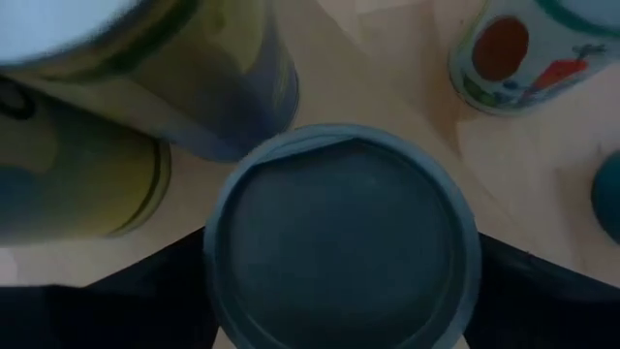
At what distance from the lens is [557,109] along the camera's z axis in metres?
0.17

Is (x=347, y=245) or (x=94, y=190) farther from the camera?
(x=94, y=190)

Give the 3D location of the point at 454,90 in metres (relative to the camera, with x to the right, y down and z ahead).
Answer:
(0.083, -0.051, 0.183)

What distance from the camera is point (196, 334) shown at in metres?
0.07

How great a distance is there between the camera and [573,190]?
0.552ft

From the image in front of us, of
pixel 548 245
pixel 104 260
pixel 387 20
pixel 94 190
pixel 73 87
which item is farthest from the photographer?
pixel 387 20

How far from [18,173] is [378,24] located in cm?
18.7

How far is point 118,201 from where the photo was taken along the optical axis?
0.12 m

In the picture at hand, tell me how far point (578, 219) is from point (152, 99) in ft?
0.68

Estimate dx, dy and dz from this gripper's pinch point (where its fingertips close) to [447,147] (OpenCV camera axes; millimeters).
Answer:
(47, -32, 23)

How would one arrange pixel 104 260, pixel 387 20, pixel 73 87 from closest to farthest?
pixel 73 87 → pixel 104 260 → pixel 387 20

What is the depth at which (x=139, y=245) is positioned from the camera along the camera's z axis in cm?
13.9

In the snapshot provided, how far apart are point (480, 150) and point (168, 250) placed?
0.17m

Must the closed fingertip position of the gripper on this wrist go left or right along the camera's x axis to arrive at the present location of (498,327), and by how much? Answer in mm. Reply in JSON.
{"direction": "right", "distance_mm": 34}

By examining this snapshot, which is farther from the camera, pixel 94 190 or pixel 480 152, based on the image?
pixel 480 152

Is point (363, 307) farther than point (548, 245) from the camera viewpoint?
No

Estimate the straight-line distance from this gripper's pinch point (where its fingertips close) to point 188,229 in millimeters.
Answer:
71

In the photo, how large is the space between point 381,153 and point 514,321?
4.9 centimetres

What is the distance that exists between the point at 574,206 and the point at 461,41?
0.354 feet

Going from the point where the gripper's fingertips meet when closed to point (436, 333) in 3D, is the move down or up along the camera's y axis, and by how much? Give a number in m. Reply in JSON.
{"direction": "down", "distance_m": 0.018}

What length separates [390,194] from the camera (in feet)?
0.27

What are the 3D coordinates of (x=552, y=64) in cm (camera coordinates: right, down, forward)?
(9.5, -4.5, 12.3)

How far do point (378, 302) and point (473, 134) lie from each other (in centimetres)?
13.4

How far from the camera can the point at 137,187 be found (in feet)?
0.41

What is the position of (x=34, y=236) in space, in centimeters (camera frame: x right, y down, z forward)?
(-8.8, 1.8, 9.8)

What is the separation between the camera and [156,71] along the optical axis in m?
0.07

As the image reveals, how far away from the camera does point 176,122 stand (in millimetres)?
96
